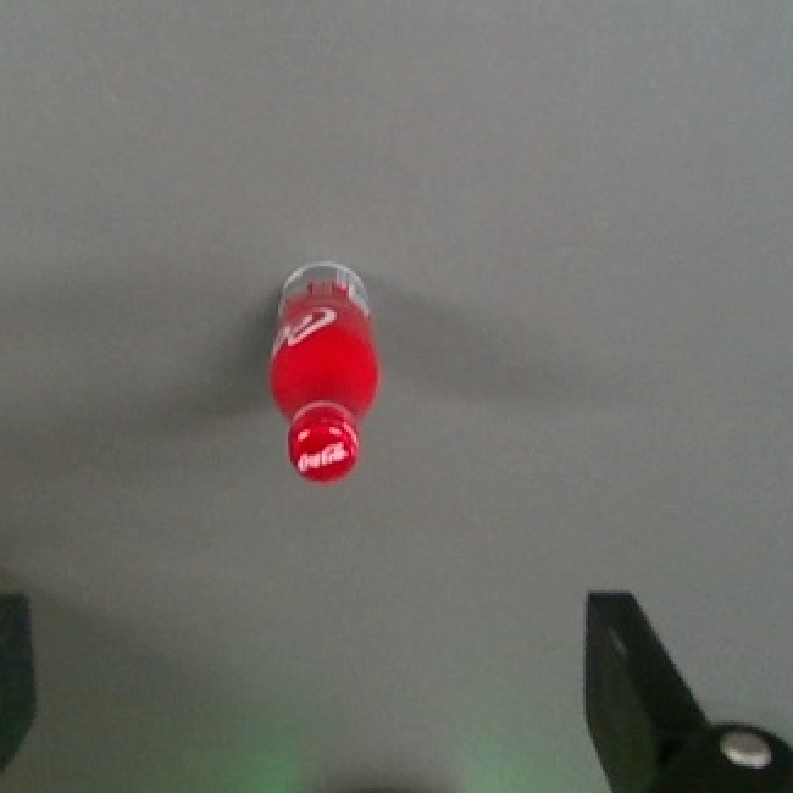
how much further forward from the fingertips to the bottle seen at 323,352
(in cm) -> 27.4 centimetres in the pointing direction.
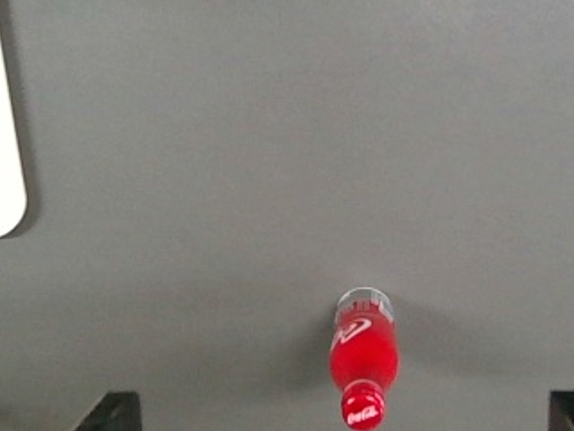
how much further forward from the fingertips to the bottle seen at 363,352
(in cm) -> 33.2 centimetres in the pointing direction.
